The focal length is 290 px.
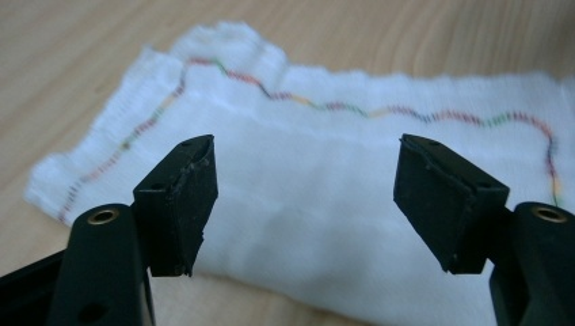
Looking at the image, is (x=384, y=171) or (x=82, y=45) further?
(x=82, y=45)

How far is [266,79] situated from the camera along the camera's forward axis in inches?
7.84

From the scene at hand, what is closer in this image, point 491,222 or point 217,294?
point 491,222

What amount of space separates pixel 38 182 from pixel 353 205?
0.182 metres

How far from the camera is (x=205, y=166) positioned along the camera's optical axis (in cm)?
9.5

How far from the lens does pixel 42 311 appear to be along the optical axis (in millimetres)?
60

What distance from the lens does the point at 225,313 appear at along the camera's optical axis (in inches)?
5.22

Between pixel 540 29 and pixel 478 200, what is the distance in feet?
0.722

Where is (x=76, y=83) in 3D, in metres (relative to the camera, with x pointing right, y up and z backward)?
(-0.150, 0.056, -0.208)

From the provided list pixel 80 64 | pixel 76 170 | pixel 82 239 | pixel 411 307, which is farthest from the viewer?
pixel 80 64

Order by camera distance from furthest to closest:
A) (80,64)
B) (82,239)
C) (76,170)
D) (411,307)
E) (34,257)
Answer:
(80,64) → (76,170) → (34,257) → (411,307) → (82,239)

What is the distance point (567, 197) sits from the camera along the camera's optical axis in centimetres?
14.9

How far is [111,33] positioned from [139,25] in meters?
0.022

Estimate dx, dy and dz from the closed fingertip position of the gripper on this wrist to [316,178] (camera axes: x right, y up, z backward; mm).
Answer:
(6, -2, -50)

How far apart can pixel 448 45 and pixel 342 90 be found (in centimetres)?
8.6

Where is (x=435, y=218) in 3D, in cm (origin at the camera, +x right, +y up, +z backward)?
(4.3, -1.6, -8.3)

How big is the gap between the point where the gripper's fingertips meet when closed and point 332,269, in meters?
0.052

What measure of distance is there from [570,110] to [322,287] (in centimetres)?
18.0

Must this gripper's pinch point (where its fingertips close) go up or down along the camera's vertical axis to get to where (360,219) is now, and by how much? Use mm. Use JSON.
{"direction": "down", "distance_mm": 22}

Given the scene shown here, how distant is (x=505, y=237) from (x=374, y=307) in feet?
0.258

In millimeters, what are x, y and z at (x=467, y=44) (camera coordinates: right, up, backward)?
(128, 83, -205)

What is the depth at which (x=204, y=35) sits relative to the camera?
22.4cm

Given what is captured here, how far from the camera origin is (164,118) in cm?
18.8

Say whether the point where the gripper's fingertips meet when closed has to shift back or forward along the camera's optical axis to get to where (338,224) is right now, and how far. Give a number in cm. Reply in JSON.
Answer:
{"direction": "forward", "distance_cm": 3.6}

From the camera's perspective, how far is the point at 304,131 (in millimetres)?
178

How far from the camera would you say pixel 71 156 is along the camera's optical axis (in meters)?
0.179

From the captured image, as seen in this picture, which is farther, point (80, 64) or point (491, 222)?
point (80, 64)
